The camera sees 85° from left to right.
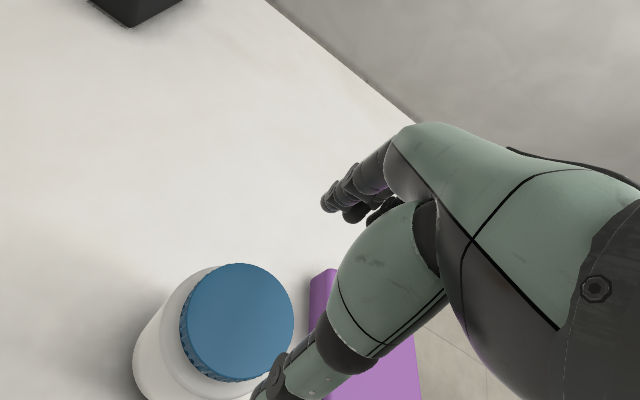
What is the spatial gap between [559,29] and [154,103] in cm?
240.0

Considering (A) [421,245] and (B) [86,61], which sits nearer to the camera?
(A) [421,245]

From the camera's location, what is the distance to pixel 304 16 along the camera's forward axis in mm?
2416

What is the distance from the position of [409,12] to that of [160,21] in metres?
1.986

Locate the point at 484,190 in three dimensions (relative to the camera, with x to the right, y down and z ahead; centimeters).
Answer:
(3.4, -0.2, 7.3)

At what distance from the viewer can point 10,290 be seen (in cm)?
35.1

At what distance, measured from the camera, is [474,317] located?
0.222ft

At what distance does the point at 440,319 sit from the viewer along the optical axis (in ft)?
5.882

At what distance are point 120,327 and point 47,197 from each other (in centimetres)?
17.6

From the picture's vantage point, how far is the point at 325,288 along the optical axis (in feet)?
1.615

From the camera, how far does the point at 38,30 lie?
50.5 cm

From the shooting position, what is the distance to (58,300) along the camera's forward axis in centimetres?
36.8

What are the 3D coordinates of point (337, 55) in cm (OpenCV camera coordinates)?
(12.8, -105.5, 254.1)

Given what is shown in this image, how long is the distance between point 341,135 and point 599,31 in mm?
2148

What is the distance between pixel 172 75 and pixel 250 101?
14.2cm

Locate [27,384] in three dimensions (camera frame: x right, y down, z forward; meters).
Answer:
(-0.274, 0.173, 0.326)

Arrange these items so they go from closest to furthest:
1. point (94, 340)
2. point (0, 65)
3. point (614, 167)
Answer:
point (94, 340) → point (0, 65) → point (614, 167)

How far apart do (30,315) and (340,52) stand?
251.0 cm

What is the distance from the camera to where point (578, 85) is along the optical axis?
2.224 m

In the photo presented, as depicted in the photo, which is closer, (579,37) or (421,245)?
(421,245)

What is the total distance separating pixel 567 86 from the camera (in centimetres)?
224.6

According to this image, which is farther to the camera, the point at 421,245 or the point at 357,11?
the point at 357,11

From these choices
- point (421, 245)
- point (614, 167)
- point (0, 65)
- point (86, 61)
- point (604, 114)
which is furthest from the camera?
point (614, 167)
